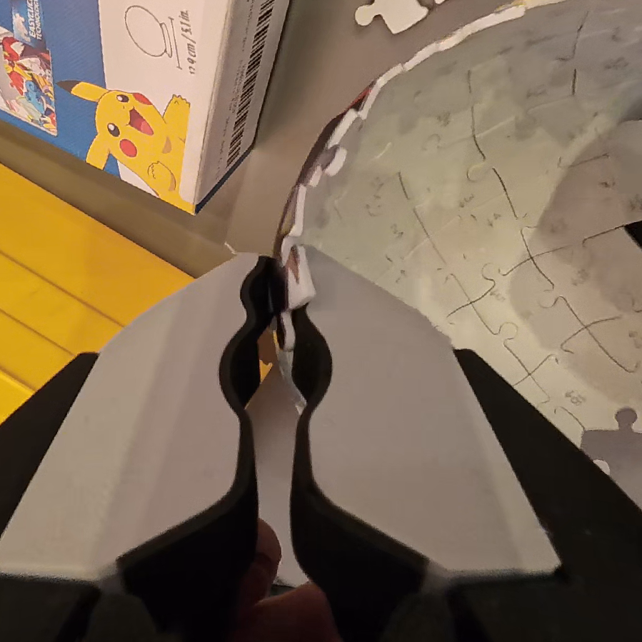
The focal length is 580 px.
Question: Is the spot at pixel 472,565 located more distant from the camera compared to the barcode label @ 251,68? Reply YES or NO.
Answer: NO

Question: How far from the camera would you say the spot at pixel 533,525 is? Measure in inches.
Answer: approximately 2.8 in

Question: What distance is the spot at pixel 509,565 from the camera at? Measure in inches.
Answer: approximately 2.6 in

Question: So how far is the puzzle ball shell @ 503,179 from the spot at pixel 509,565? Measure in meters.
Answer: approximately 0.135 m

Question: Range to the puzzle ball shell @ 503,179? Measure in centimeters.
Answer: approximately 17.7 cm

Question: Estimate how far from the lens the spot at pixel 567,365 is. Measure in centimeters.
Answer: approximately 18.7 cm

